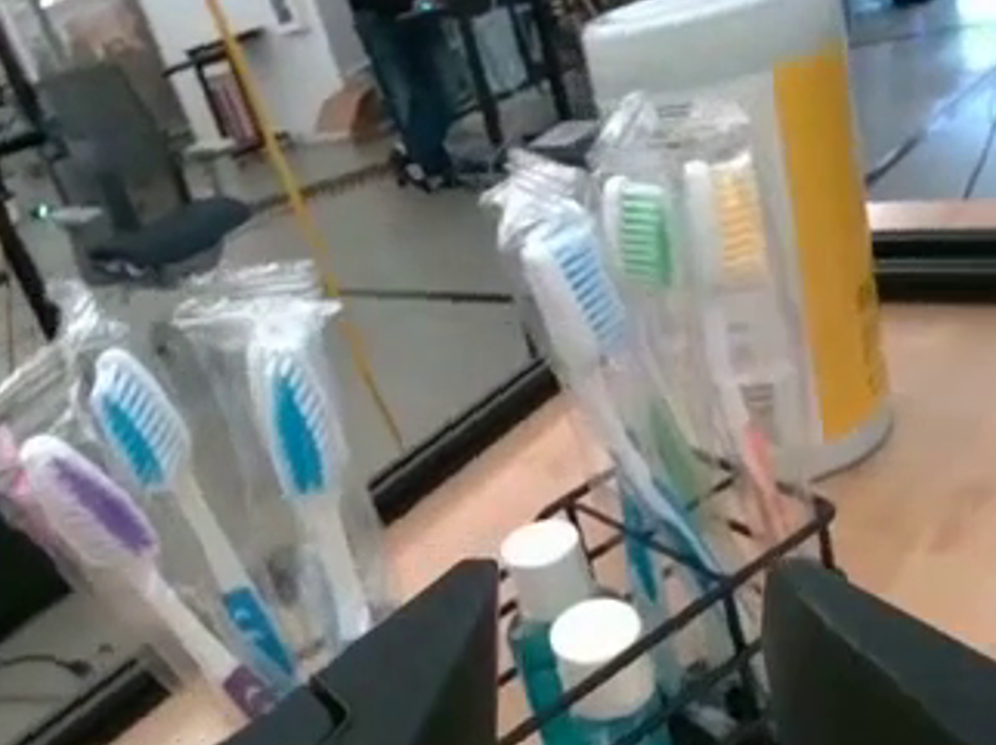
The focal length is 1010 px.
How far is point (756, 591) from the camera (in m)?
0.265
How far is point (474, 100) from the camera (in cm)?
471.5
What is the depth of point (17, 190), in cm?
315.7
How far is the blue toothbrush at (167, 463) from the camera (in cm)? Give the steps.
Actual size ≈ 6.9 cm
Opposite edges: (100, 362), (284, 637)
Size in the image = sqrt((284 - 100)^2 + (637 - 362)^2) = 331 px
Depth = focal length * actual size / size in the image = 1010 * 6.9 / 331 = 21.1 cm
